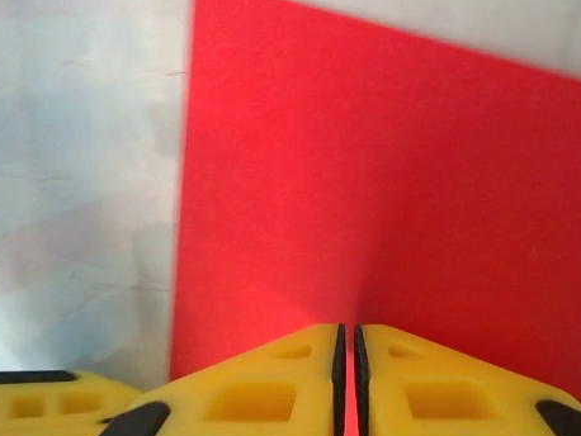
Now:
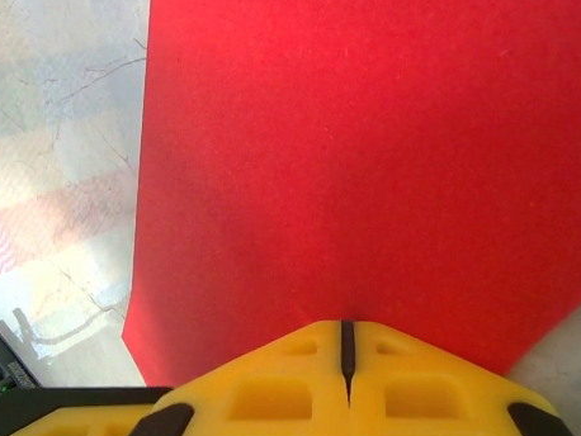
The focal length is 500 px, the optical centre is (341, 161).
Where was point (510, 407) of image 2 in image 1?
on the gripper
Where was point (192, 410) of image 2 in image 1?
on the gripper
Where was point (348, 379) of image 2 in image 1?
on the gripper
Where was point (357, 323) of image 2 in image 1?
on the gripper
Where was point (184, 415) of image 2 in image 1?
on the gripper
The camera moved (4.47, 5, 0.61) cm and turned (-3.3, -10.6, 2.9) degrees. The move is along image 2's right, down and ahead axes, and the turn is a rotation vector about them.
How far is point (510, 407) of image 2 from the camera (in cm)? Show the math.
Match in image 1: it moves with the camera, so can't triangulate
Estimated depth ~ 6.1 cm
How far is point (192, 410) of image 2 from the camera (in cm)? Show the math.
Match in image 1: it moves with the camera, so can't triangulate
Estimated depth ~ 6.2 cm
